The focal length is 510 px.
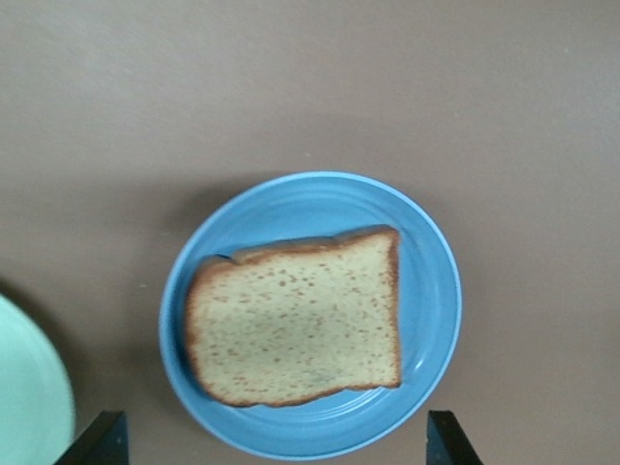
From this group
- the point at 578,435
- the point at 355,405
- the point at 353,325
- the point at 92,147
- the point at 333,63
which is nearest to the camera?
the point at 92,147

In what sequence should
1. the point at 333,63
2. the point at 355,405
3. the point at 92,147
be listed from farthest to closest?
the point at 355,405 > the point at 333,63 > the point at 92,147

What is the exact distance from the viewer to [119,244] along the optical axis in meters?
0.314

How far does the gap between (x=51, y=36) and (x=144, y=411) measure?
24.1 cm

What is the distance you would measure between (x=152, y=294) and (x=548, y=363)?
31.2cm

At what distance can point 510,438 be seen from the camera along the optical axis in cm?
41.6

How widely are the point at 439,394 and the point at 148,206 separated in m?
0.257

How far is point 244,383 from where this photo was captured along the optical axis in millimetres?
331

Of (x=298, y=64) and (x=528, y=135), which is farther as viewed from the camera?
(x=528, y=135)

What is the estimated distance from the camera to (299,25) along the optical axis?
30.9 centimetres

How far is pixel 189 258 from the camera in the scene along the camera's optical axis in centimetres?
31.0

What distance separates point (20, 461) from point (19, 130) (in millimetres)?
207

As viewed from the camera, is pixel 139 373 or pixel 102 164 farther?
pixel 139 373

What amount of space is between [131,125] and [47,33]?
0.214ft

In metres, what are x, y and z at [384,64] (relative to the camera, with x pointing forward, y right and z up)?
(0.326, 0.048, 0.108)

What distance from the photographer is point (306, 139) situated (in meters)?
0.326

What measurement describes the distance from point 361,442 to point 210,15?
0.980 feet

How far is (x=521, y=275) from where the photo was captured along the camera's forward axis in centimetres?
38.4

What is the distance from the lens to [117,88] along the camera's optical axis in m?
0.294

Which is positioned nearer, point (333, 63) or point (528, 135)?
point (333, 63)

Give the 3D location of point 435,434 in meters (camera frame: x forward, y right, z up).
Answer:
(0.137, 0.034, -0.054)

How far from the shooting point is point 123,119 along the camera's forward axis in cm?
29.9

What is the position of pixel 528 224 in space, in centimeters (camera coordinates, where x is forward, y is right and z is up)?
(37.6, 16.2, 0.6)
